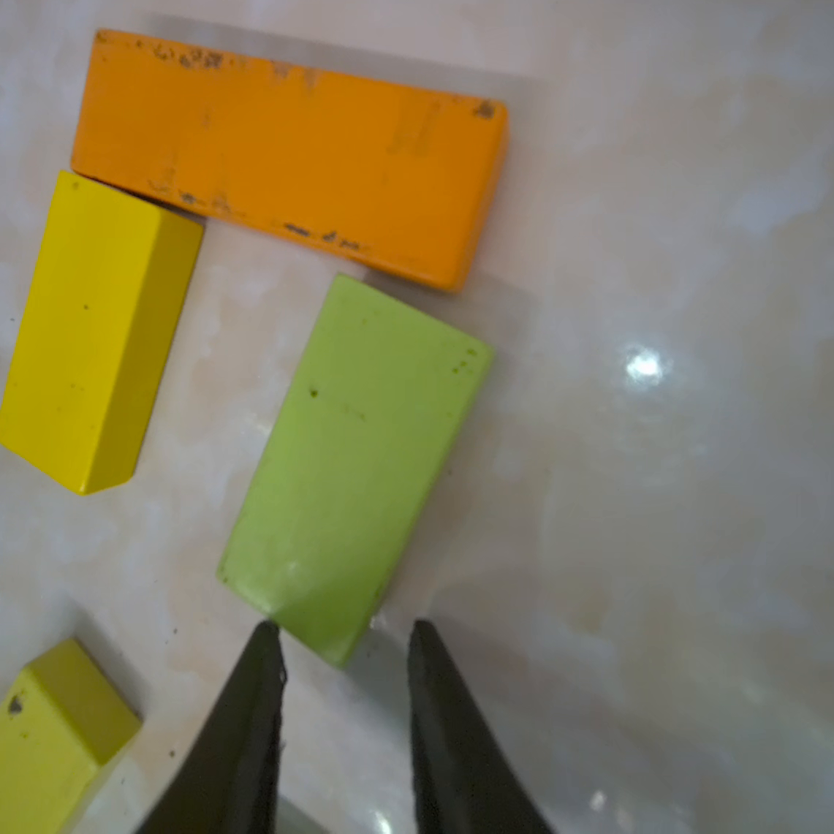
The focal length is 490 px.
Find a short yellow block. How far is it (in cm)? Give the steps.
Pixel: (117, 256)
Edge pixels: (54, 478), (133, 196)
Size in pixels = √((133 - 54)² + (478 - 196)²) = 293 px
Actual size ≈ 5.9 cm
Distance = focal length × actual size / size in pixels = 490 × 5.9 / 293 = 9.9 cm
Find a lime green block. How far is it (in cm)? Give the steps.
Pixel: (390, 372)
Edge pixels: (273, 619), (417, 310)
Size in pixels = √((417 - 273)² + (619 - 310)²) = 341 px
Actual size ≈ 5.9 cm
Distance = focal length × actual size / size in pixels = 490 × 5.9 / 341 = 8.5 cm
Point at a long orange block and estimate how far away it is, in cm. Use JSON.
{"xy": [356, 165], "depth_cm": 8.5}
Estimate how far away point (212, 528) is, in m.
0.11
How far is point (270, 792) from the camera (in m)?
0.08
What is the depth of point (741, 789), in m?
0.08
